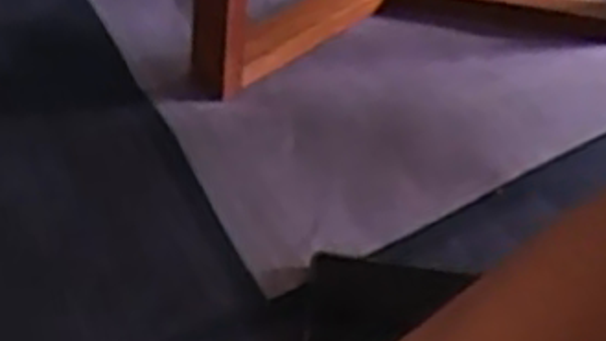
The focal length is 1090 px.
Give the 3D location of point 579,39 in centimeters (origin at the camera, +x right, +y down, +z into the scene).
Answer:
(20.6, -9.8, 85.3)

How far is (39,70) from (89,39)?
2.91 inches

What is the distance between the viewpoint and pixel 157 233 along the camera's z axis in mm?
665

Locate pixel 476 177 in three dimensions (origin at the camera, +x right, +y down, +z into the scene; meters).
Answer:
(0.109, 0.005, 0.707)

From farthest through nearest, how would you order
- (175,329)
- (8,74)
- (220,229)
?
(8,74) > (220,229) > (175,329)

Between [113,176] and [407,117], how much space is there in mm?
206

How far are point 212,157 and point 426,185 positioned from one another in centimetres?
14.1

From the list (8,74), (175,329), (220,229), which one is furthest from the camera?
(8,74)

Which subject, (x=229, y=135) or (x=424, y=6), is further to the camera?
(x=424, y=6)

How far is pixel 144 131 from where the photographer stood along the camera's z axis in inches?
29.54

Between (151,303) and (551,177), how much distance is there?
27.5cm

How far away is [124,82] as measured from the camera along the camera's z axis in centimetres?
79.9

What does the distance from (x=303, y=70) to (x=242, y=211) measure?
0.15 metres

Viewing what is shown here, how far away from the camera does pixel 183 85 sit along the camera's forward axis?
0.79m

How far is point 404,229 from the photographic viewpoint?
2.223 ft

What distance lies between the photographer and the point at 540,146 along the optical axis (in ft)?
2.38

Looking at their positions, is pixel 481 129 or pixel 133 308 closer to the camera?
pixel 133 308

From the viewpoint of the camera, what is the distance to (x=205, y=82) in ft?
2.63

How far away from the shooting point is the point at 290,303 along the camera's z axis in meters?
0.62

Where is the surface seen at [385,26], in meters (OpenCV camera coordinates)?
(0.063, -0.110, 0.855)

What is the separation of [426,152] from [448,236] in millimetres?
72

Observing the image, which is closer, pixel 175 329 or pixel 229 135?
pixel 175 329

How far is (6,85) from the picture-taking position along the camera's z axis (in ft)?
2.56
